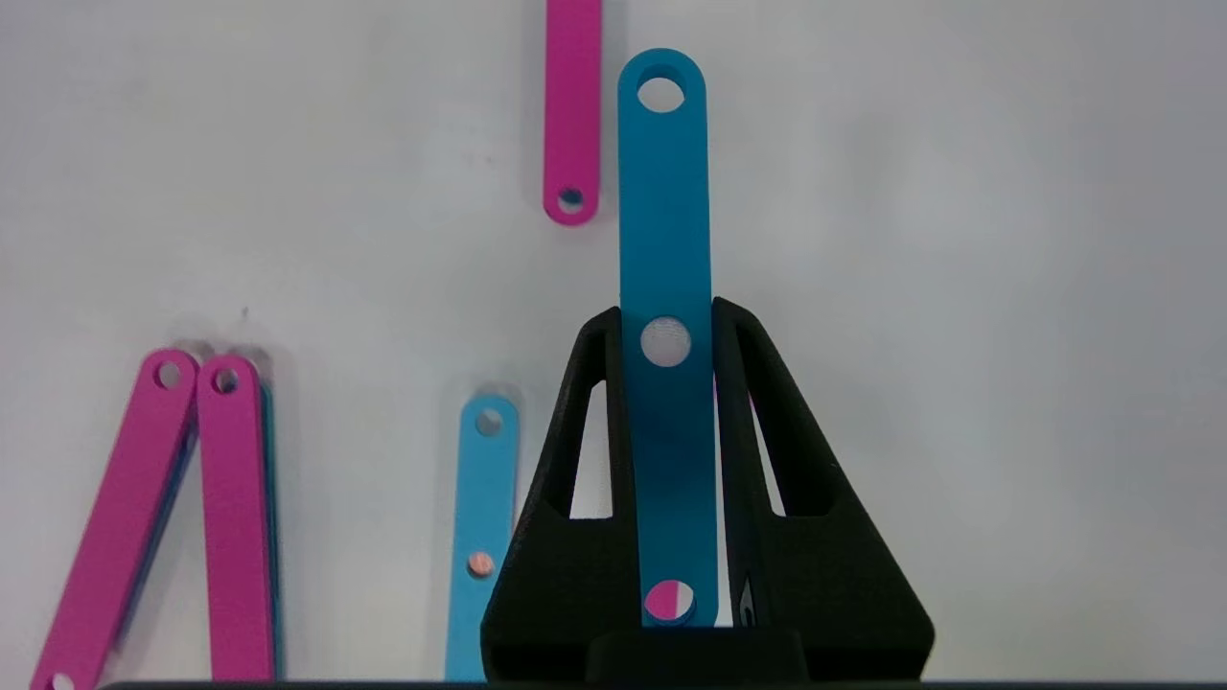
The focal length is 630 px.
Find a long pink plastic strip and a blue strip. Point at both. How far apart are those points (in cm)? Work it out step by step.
Long pink plastic strip: pixel (572, 161), depth ≈ 21.9 cm
Blue strip: pixel (675, 547), depth ≈ 13.0 cm
Difference in the image plane ≈ 11.1 cm
Depth difference = 21.9 − 13.0 = 8.9 cm
Straight-line distance = √(difference in the image plane² + depth difference²) = √(11.1² + 8.9²) = 14.2 cm
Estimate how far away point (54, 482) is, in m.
0.22
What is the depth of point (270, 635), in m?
0.22
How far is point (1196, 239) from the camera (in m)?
0.24
